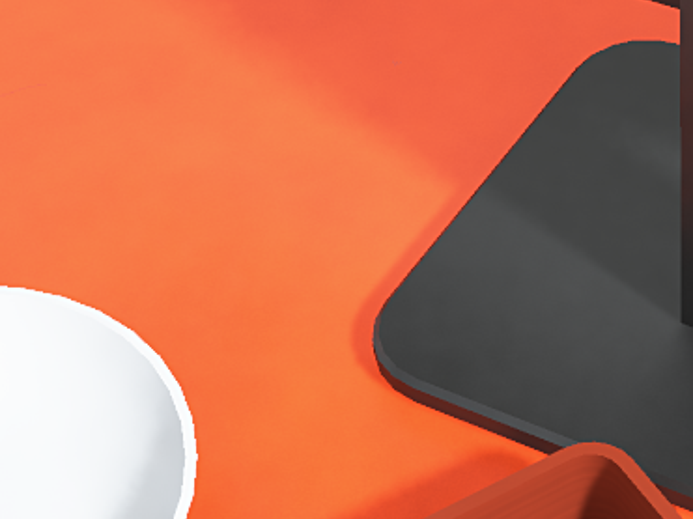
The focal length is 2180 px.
The distance from the camera to the surface at [92, 234] is 69.0 centimetres.
In camera coordinates, the surface at [361, 53] has a depth of 74.1 centimetres.
In this image, the depth of the surface at [473, 400] is roughly 61.0 centimetres.
The photo places the surface at [650, 15] at a depth of 73.9 centimetres.
The estimated depth of the surface at [656, 236] from the camera is 64.8 centimetres.
